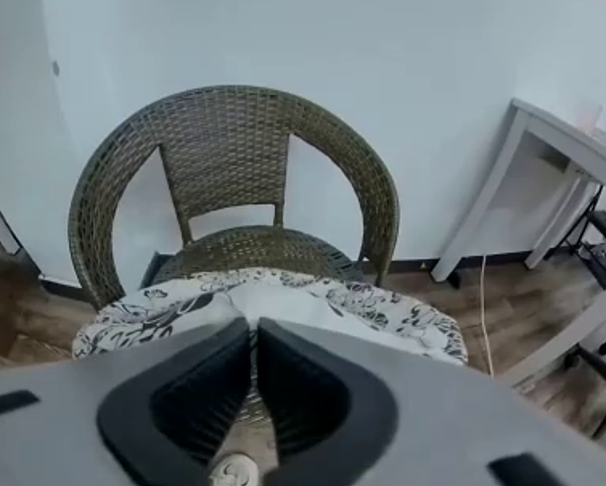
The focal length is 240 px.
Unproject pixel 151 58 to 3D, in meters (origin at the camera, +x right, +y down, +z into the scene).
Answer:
(-0.324, -0.407, 0.374)

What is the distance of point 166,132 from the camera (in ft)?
1.234

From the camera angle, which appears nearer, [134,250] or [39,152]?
[39,152]

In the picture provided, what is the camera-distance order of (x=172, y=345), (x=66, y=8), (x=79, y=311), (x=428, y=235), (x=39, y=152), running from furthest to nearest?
(x=428, y=235) → (x=79, y=311) → (x=39, y=152) → (x=66, y=8) → (x=172, y=345)

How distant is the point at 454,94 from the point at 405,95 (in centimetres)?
15.1

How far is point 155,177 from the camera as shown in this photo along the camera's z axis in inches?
23.24

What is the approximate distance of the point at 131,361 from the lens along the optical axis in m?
0.065

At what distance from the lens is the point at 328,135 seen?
48.3 cm

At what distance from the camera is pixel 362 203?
0.506 metres

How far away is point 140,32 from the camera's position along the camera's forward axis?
1.073 ft

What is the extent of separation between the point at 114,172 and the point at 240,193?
27.2 centimetres

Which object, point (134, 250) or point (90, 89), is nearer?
point (90, 89)

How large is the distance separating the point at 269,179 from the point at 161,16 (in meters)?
0.442

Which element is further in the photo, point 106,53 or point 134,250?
point 134,250

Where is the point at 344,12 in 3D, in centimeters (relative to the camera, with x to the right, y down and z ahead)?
(11.4, -47.6, 38.3)

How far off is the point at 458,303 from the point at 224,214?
1.036 m

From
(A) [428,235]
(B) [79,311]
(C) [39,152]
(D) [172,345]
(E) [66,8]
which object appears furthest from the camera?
(A) [428,235]

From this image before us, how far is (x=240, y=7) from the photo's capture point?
13.50 inches

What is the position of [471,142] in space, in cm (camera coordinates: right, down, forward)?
(53.4, -28.4, 66.2)

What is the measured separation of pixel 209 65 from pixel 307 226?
20.50 inches

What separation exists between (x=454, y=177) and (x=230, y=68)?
0.749 meters

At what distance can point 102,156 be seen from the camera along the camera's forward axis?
28.5cm

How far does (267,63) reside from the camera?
44.0cm
